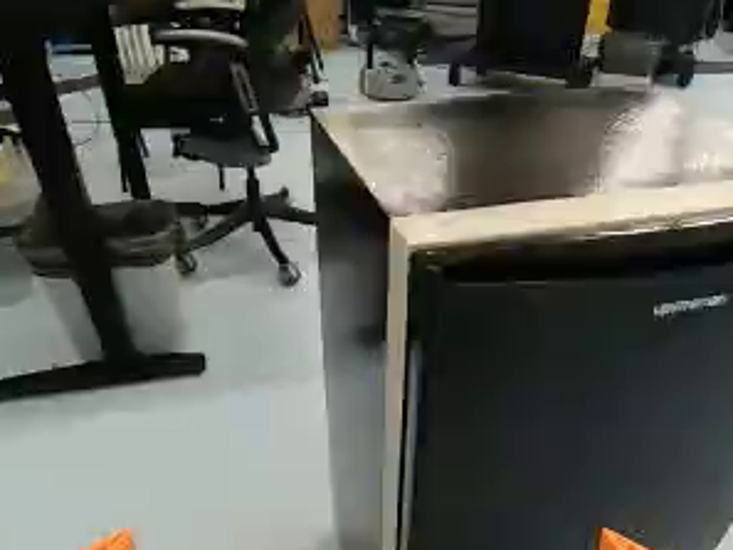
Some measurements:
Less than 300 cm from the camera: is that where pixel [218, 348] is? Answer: Yes.
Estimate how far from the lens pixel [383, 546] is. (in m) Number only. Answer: 0.656
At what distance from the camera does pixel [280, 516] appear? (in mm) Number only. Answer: 1147
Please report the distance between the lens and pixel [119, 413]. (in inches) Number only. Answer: 56.7
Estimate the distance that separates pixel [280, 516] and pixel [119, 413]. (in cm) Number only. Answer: 54.7
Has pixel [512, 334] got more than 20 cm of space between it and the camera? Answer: Yes.
